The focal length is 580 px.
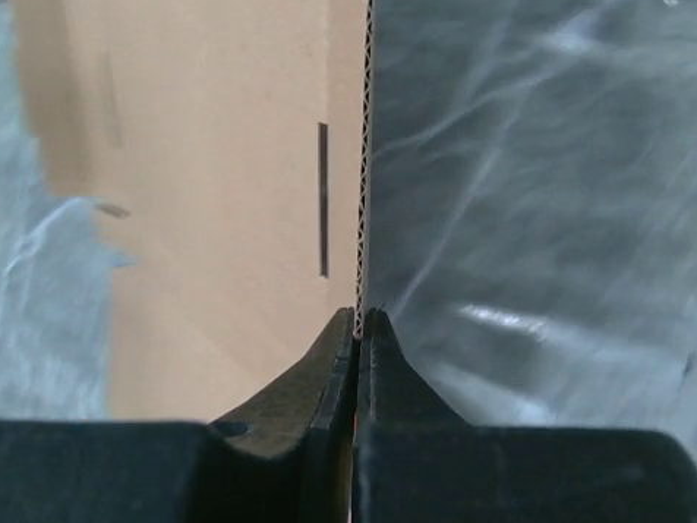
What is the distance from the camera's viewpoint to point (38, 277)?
0.435 metres

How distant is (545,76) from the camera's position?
0.199 meters

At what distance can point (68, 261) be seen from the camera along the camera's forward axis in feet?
1.336

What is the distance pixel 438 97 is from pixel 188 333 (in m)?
0.195

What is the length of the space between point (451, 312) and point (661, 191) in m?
0.092

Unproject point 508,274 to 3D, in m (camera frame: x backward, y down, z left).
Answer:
(-0.220, 0.005, -0.062)

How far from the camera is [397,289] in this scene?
0.823ft

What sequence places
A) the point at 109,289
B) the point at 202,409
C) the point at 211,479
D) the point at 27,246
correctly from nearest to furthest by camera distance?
1. the point at 211,479
2. the point at 202,409
3. the point at 109,289
4. the point at 27,246

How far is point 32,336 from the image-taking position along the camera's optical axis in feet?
1.496

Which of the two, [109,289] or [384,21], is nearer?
[384,21]

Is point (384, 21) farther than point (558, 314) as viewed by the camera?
Yes

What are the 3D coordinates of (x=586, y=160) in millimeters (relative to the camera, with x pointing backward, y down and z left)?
(-196, -35, -83)

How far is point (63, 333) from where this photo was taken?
0.428 meters

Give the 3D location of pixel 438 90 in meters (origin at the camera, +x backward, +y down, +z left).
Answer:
(-0.224, -0.068, -0.036)

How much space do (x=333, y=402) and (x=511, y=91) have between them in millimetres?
158

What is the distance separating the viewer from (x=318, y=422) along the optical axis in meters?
0.079

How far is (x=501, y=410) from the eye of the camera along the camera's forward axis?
0.231m

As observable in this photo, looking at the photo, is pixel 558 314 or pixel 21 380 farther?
pixel 21 380

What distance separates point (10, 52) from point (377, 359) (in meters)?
0.417

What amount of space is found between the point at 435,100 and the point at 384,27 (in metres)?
0.039

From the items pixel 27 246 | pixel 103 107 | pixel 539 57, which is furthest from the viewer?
pixel 27 246

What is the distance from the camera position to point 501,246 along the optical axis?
220 millimetres
